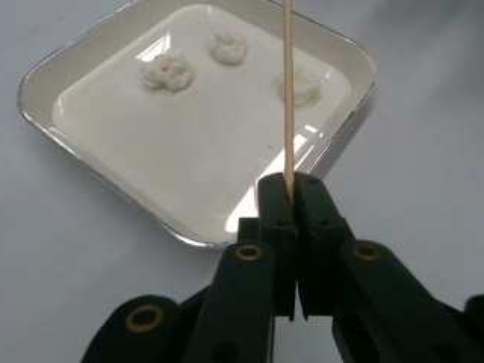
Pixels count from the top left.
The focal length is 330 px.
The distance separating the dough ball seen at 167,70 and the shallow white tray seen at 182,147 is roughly 47 mm.
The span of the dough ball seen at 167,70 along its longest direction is 27 mm.
